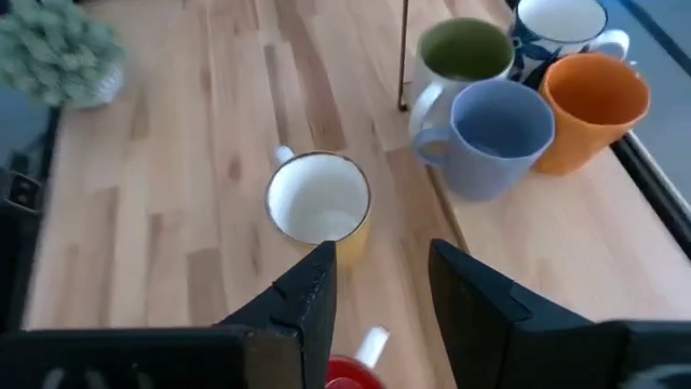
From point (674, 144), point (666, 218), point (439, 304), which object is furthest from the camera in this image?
point (674, 144)

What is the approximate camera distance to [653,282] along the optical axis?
324 mm

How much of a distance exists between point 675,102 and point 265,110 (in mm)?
1837

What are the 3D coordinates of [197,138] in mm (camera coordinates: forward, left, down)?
(489, 217, -80)

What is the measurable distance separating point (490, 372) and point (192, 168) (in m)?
0.473

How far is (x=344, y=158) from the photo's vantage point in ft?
1.052

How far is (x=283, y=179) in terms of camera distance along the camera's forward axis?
323mm

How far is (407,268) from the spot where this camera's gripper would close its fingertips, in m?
0.294

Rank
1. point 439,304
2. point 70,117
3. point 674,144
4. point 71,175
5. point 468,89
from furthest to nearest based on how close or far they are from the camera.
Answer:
point 674,144 > point 70,117 > point 71,175 > point 468,89 > point 439,304

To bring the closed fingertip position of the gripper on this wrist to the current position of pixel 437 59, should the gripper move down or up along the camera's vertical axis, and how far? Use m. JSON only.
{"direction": "up", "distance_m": 0.168}

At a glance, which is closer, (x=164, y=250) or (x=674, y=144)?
(x=164, y=250)

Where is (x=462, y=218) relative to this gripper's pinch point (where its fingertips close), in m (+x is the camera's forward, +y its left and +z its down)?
(0.257, -0.106, 0.006)

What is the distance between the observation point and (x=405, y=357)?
35.3 centimetres

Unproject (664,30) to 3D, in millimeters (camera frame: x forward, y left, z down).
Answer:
(1685, -1519, -800)

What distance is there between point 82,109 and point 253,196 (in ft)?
1.059

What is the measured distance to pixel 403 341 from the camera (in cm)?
35.9

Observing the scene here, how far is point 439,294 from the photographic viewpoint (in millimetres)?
93

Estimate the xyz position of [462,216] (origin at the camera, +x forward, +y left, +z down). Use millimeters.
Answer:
(367, -117, 22)

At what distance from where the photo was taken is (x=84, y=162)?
1.583 ft

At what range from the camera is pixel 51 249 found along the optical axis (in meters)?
0.428

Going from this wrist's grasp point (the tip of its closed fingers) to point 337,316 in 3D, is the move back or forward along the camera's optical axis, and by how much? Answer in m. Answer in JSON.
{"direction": "forward", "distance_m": 0.265}

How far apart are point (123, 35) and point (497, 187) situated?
0.651m

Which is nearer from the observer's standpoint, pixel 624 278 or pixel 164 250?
pixel 624 278

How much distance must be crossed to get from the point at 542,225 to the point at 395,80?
286mm

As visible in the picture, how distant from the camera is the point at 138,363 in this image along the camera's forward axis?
0.117 ft

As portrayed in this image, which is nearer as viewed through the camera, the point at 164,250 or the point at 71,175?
the point at 164,250

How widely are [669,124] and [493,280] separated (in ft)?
6.286
